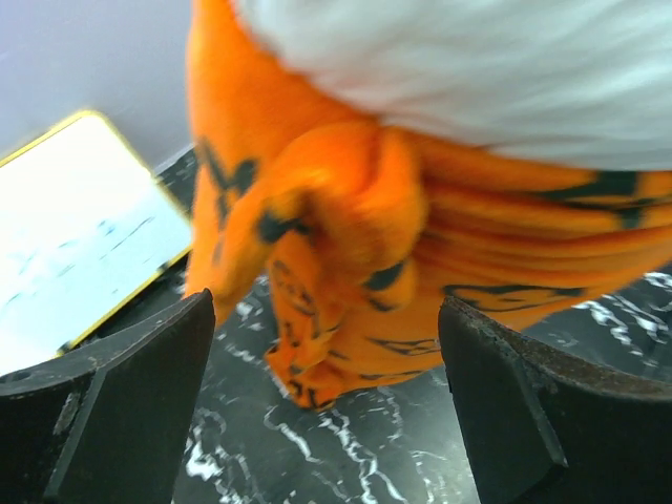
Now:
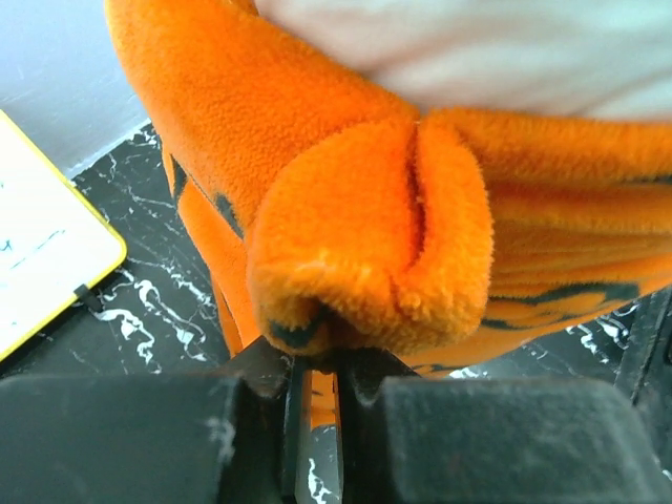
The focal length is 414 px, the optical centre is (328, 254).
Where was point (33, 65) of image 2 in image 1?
[131, 85]
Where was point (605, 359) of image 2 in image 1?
[637, 352]
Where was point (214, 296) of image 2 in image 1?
[269, 276]
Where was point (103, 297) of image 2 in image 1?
[179, 274]
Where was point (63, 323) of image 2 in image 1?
[150, 293]
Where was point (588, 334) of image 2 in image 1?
[620, 326]
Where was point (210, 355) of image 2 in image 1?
[265, 325]
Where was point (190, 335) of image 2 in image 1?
[248, 308]
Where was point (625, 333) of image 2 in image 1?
[662, 328]
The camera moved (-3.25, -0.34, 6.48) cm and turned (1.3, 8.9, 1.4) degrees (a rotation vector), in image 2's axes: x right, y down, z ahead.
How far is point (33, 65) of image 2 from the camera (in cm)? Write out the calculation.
Same point in image 1: (131, 85)
Lens distortion: small
With the camera's turn undone = (131, 85) rotated by (-1.3, -8.9, -1.4) degrees = (43, 87)
Disparity in y = 87 − 65 = 22 px
Pixels from centre = 87 − 254 = -167 px
Depth = (focal length × move down − pixels from centre × move ahead) ÷ disparity = (414 × (-0.34) − (-167) × 6.48) ÷ 22 = (-140.76 − (-1082.16)) ÷ 22 = 941.4 ÷ 22 = 42.8 cm
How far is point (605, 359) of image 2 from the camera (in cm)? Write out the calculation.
Same point in image 1: (637, 352)
Lens distortion: small
With the camera's turn undone = (637, 352) rotated by (-1.3, -8.9, -1.4) degrees = (550, 346)
Disparity in x = 550 − 605 = -55 px
Pixels from centre = 550 − 328 = 222 px
Depth = (focal length × move right − pixels from centre × move ahead) ÷ disparity = (414 × (-3.25) − 222 × 6.48) ÷ (-55) = (-1345.5 − 1438.56) ÷ (-55) = -2784.06 ÷ (-55) = 50.6 cm
